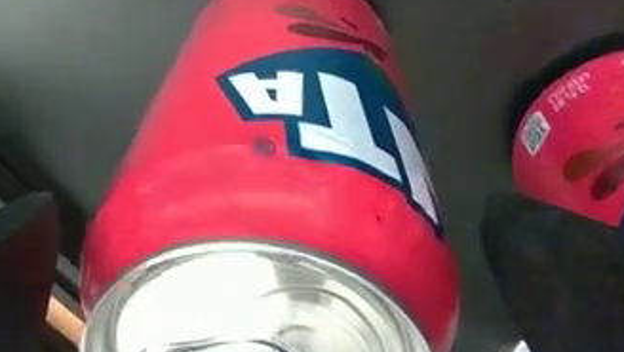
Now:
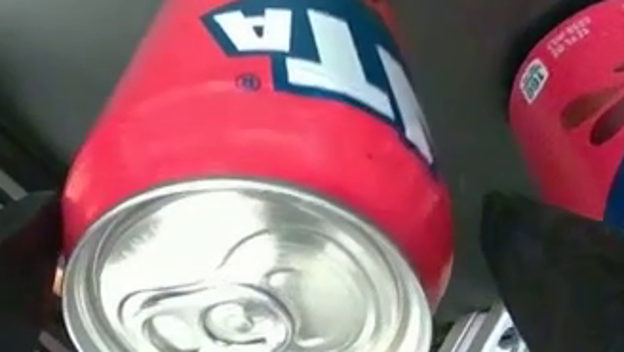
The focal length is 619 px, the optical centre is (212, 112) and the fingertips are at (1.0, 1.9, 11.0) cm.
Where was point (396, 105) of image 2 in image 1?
[403, 167]
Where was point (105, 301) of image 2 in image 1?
out of view
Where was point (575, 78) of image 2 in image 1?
[576, 133]
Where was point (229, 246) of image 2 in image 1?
[242, 303]
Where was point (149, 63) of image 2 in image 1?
[168, 125]
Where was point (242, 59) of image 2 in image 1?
[257, 123]
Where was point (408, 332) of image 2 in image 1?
out of view
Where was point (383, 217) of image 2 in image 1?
[390, 278]
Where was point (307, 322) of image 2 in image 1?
out of view
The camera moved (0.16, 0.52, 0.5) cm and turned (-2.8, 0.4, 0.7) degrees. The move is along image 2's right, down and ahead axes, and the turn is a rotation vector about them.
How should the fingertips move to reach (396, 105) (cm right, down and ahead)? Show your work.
Same point in image 1: (403, 167)
Lens distortion: small
With the camera's turn undone = (403, 167) rotated by (2.8, -0.4, -0.7) degrees = (398, 134)
Parallax in y = 134 − 105 = 29 px
Pixels from centre = 134 − 112 = 22 px
Depth = (focal length × move down − pixels from centre × move ahead) / parallax = (619 × 0.52 − 22 × 0.5) / 29 = (321.88 − 11) / 29 = 310.88 / 29 = 10.7 cm
Right of the camera = (x − centre x) × depth / focal length = (396 − 212) × 10.7 / 619 = 3.2 cm
Down from the camera = (y − centre y) × depth / focal length = (105 − 112) × 10.7 / 619 = -0.1 cm
From the fingertips = (right, down, depth) − fingertips = (3.2, -0.1, 10.7) − (1.0, 1.9, 11.0) = (2.2, -2.0, -0.3) cm
Between the fingers? no
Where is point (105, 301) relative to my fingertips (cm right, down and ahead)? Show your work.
Same point in image 1: out of view, so can't triangulate
Depth ≈ 10.2 cm
Right of the camera = (x − centre x) × depth / focal length = (105 − 212) × 10.2 / 619 = -1.8 cm
Down from the camera = (y − centre y) × depth / focal length = (301 − 112) × 10.2 / 619 = 3.1 cm
From the fingertips = (right, down, depth) − fingertips = (-1.8, 3.1, 10.2) − (1.0, 1.9, 11.0) = (-2.8, 1.2, -0.8) cm
Between the fingers? maybe
